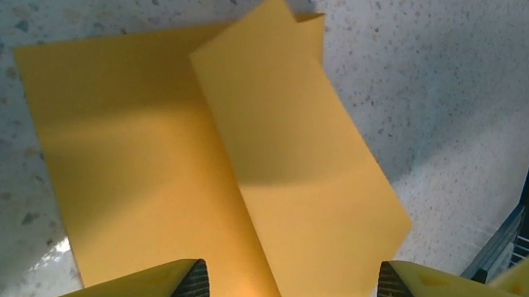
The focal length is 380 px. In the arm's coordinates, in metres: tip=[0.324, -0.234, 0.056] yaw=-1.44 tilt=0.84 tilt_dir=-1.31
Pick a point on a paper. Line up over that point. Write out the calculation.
Paper: pixel (154, 186)
Spot straight below the gripper: (187, 211)
Error right in the picture: about -0.010 m
Error up in the picture: about 0.013 m
Picture right, in the arm's axes = (cos(yaw), sin(yaw)) = (cos(-1.44), sin(-1.44)) = (0.130, -0.991)
Picture up, in the arm's axes = (-sin(yaw), cos(yaw)) = (0.991, 0.130)
Move = error right * picture right + error up * picture up = -0.010 * (0.130, -0.991) + 0.013 * (0.991, 0.130) = (0.012, 0.012) m
New position = tip + move = (0.324, -0.234) + (0.012, 0.012) = (0.336, -0.222) m
Distance to move = sqrt(0.012^2 + 0.012^2) = 0.017 m
Lined up before moving (within 0.02 m)? 0.017 < 0.02, so yes
